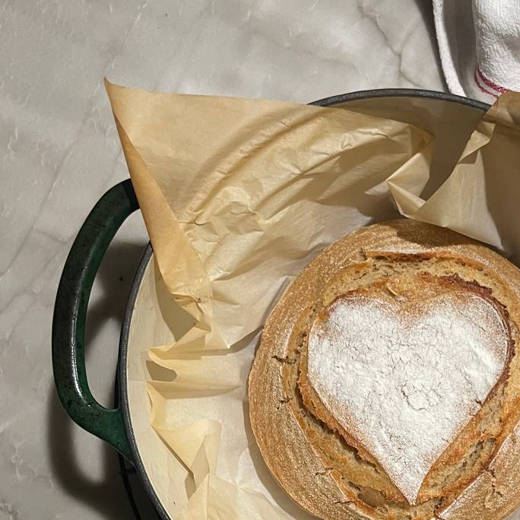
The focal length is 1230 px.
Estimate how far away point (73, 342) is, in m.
0.58
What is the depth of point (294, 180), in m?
0.63
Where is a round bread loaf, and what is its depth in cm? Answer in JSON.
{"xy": [409, 383], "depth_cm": 62.8}
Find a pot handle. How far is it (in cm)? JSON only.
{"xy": [76, 318], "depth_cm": 57.8}
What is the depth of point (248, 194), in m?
0.62
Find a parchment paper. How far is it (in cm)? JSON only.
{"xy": [496, 198], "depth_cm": 65.0}
